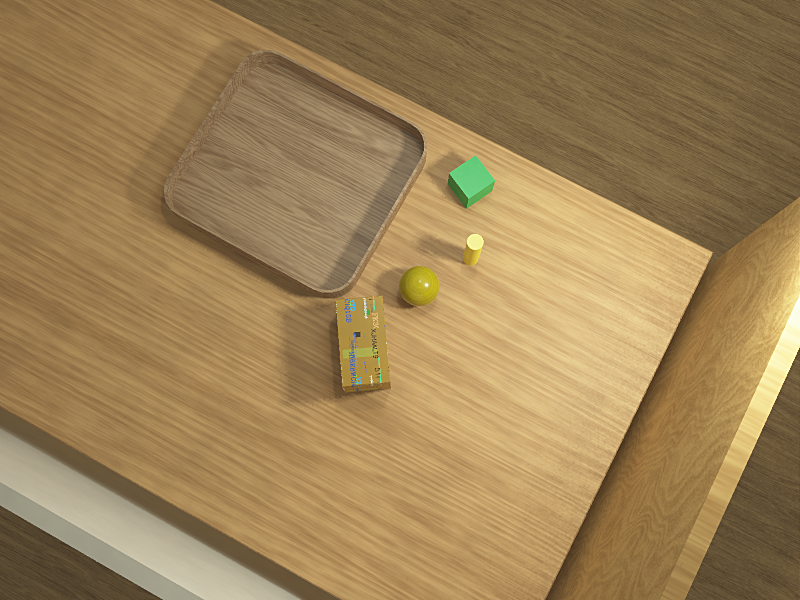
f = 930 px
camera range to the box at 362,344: 1.24 m
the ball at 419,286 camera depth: 1.27 m
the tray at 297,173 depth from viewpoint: 1.36 m
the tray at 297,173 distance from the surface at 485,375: 0.40 m
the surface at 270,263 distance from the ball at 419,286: 0.21 m
